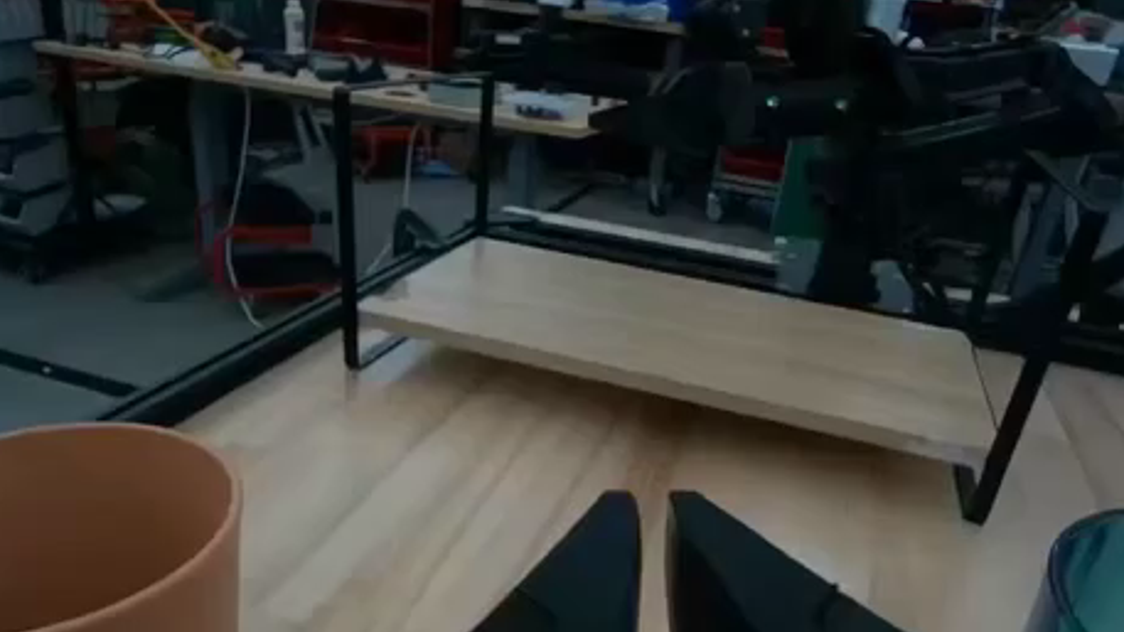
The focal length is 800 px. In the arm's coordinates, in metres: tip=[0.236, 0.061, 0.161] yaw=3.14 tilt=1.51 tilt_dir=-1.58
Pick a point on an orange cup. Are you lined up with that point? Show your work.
Orange cup: pixel (35, 591)
Where the gripper would land if lowered vertically: below the picture
Offset right in the picture ≈ -0.151 m
Offset up in the picture ≈ 0.080 m
Picture right, in the arm's axes = (cos(yaw), sin(yaw)) = (cos(3.14), sin(3.14)) = (-1.000, 0.002)
Picture up, in the arm's axes = (-sin(yaw), cos(yaw)) = (-0.002, -1.000)
Move = offset right · picture right + offset up · picture up = -0.151 · (-1.000, 0.002) + 0.080 · (-0.002, -1.000) = (0.151, -0.080) m
Goal = tip + move = (0.236, 0.061) + (0.151, -0.080) = (0.387, -0.019) m
Distance to move = √(0.151² + (-0.080)²) = 0.171 m
Lined up (within 0.02 m)? 0.171 ≥ 0.02, so no
